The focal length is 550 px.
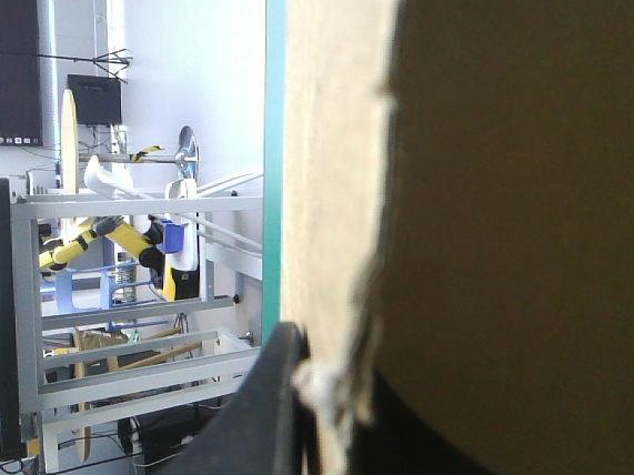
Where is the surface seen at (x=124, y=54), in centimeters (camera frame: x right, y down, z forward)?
(-158.0, -150.6, 446.1)

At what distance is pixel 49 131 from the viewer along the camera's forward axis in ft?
14.209

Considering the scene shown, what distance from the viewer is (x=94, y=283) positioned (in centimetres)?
381.5

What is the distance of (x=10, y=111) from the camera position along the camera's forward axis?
4.176m

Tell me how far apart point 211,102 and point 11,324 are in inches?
75.56

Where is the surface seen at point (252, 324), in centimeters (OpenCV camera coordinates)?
(-35.0, 47.3, 299.5)

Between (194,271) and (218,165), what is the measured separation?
72.0 centimetres

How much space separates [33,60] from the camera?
4190 mm

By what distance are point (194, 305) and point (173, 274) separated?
24.4cm

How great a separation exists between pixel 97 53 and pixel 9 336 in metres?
3.634

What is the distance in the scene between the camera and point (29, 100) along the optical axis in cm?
422.6

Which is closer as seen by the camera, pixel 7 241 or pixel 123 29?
pixel 7 241

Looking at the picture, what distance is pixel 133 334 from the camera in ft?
11.380

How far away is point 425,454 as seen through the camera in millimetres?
70

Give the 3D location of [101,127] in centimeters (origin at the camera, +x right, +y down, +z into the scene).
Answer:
(-179.1, -92.2, 452.6)

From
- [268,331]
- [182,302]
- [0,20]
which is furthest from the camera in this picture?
[0,20]

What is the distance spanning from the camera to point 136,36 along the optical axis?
13.837 ft

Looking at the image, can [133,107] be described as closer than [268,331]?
No

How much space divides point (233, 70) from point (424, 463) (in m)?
2.846

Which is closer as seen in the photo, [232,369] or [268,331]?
[268,331]

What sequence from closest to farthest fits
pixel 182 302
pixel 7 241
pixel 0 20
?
pixel 7 241 < pixel 182 302 < pixel 0 20

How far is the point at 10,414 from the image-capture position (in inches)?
56.21

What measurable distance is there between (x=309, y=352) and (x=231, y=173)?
9.241 feet
